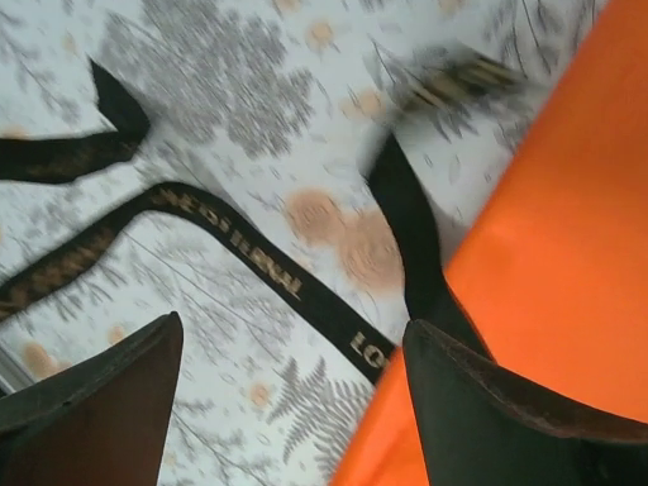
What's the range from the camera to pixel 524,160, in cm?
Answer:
About 21 cm.
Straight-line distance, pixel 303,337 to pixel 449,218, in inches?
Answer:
I get 4 in.
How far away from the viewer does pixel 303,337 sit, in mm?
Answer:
Approximately 296 mm.
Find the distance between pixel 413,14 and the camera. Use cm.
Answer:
The camera is 25 cm from pixel 413,14.
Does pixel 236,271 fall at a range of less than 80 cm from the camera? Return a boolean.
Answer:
true
